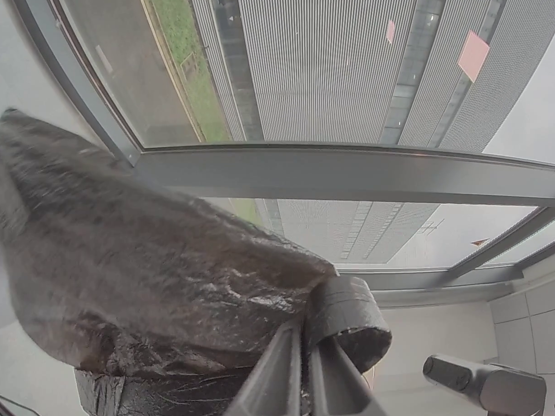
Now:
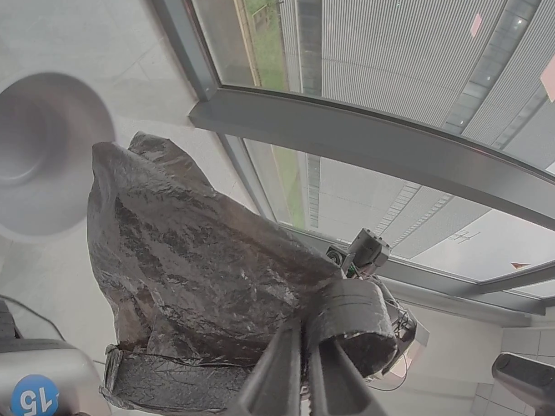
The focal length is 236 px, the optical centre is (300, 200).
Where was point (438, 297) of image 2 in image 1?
[415, 294]
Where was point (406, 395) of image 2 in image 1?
[417, 396]
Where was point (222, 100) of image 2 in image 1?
[148, 164]
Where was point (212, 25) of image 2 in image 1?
[121, 95]
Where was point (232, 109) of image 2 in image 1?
[156, 170]
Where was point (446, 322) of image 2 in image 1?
[432, 314]
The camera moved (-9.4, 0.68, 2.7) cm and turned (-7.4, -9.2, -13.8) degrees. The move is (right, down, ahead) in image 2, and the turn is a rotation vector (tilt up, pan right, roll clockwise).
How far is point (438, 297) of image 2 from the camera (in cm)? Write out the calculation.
Match in image 1: (415, 294)
Lens distortion: too large to triangulate
Estimated depth ≈ 187.1 cm
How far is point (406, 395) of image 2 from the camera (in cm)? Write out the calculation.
Match in image 1: (417, 396)
Lens distortion: too large to triangulate
Estimated depth ≈ 195.5 cm
